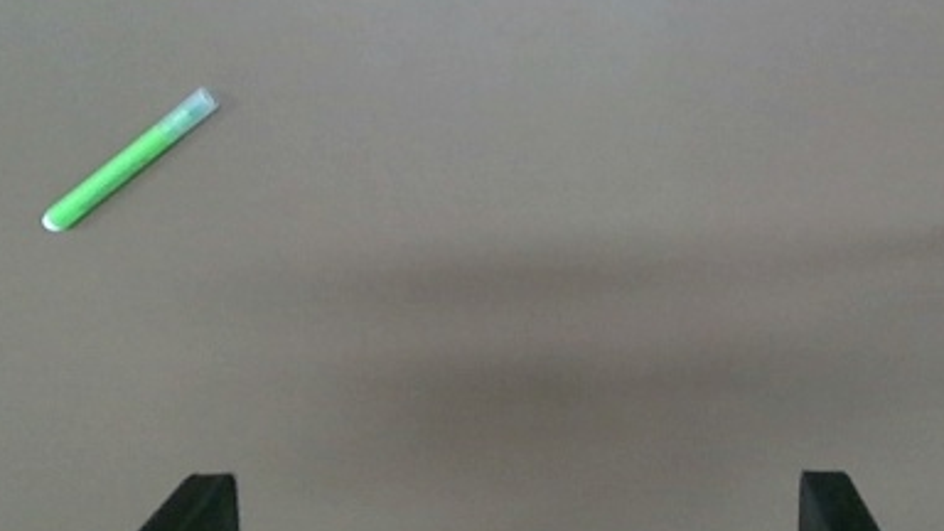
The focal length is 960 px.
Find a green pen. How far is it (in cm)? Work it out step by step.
Location: (192, 111)
Edge pixels: (48, 227), (211, 96)
Apparent size = sqrt((211 - 48)^2 + (227 - 96)^2) = 209 px
True size: about 13.5 cm
Depth = focal length * true size / apparent size = 960 * 13.5 / 209 = 62.0 cm
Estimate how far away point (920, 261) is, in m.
0.606
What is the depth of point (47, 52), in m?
0.598
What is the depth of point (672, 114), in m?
0.598
